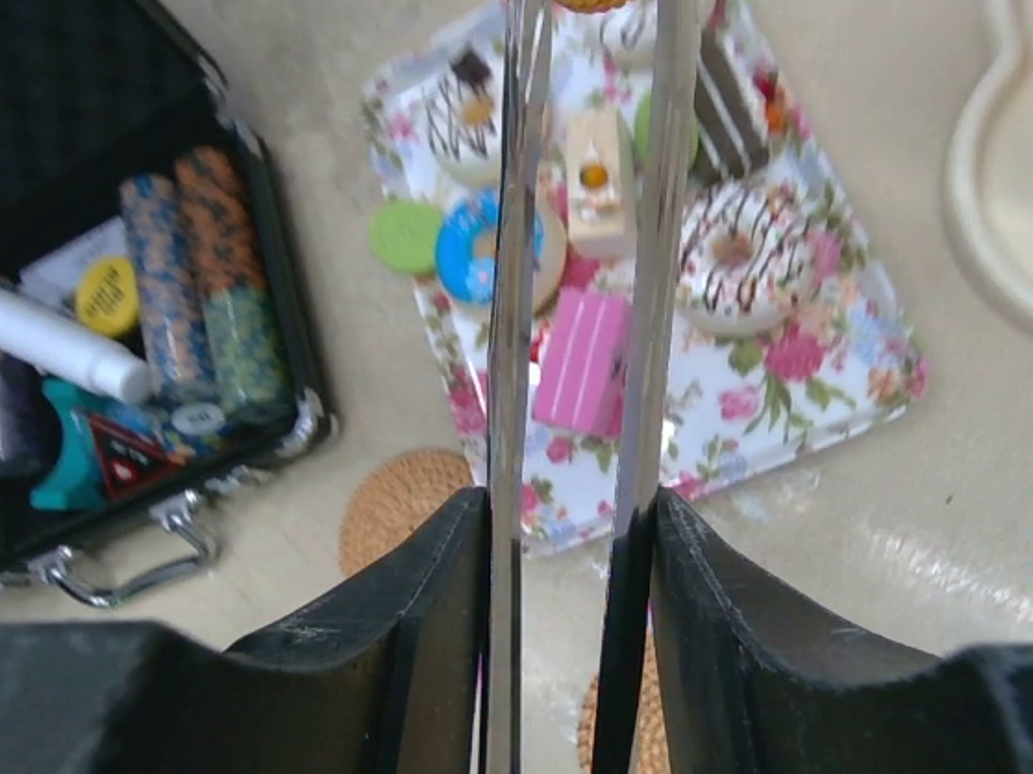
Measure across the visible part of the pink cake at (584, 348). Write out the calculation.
Real span ~ 6.9 cm
Opposite edges: (573, 435), (592, 290)
Apparent span = sqrt((592 - 573)**2 + (435 - 290)**2) = 146 px
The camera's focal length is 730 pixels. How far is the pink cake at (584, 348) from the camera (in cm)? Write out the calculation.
Depth = focal length * real span / apparent span = 730 * 6.9 / 146 = 34.5 cm
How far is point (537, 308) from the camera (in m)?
0.366
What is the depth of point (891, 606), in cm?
31.1
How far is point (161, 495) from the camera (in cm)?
39.7
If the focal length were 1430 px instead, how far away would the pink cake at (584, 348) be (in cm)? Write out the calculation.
Depth = focal length * real span / apparent span = 1430 * 6.9 / 146 = 67.6 cm
